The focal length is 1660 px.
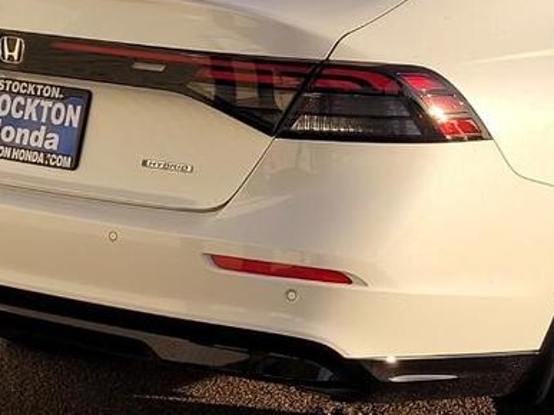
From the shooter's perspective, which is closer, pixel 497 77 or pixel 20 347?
pixel 497 77

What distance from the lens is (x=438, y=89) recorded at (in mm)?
3618

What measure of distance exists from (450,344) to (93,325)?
2.68 ft

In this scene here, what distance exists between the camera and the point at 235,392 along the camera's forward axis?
4.98 metres

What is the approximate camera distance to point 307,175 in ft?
11.8

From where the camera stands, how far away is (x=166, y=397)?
4.93m

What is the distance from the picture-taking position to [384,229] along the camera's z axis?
11.7 ft

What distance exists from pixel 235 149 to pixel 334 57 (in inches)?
11.8

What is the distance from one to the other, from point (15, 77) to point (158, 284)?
24.4 inches

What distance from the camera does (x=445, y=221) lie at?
3623 mm

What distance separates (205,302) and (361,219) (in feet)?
1.34

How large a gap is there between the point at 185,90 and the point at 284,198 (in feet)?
1.09

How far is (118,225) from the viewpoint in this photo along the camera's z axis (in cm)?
375

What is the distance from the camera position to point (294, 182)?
3.59 m

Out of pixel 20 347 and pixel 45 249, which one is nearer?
pixel 45 249

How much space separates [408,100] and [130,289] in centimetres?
76

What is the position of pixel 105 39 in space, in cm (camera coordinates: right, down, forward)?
(-39, -38, 376)

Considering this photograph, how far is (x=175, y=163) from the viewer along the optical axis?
12.2 ft

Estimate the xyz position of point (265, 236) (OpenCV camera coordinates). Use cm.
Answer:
(-2, 6, 360)

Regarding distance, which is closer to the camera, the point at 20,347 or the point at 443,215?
the point at 443,215

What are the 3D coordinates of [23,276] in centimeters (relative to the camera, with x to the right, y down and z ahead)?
(-59, 16, 393)
